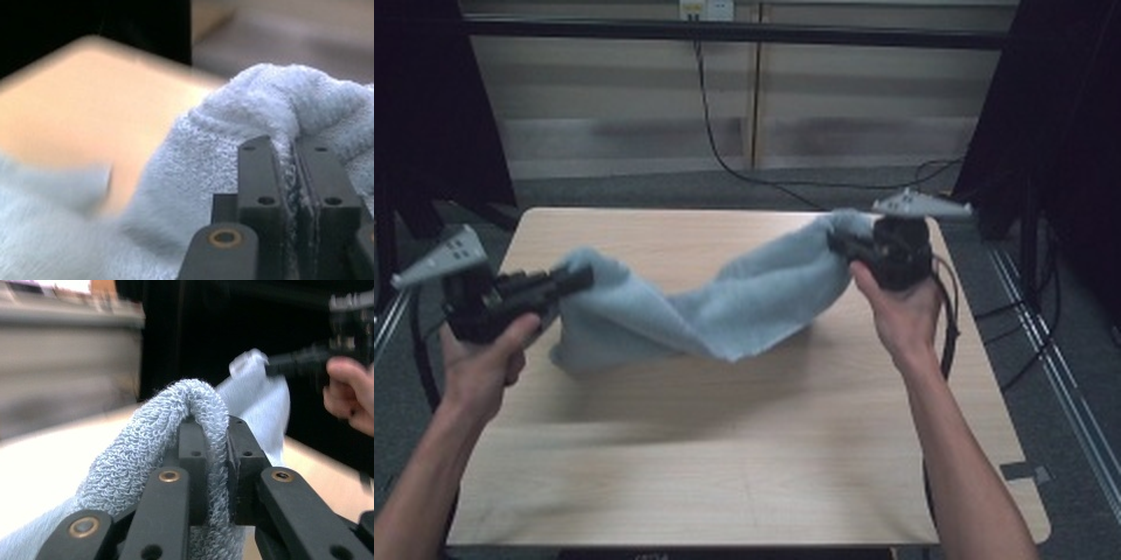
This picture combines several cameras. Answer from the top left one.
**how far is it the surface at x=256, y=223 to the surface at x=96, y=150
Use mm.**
418 millimetres.

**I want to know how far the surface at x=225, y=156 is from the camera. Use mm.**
136 millimetres.

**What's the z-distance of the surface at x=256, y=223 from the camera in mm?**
77 millimetres.

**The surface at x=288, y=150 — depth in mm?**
117 millimetres.

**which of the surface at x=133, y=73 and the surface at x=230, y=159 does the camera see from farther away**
The surface at x=133, y=73.

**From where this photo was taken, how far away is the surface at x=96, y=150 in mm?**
480 millimetres.

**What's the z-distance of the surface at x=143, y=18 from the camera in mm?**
1378 millimetres.

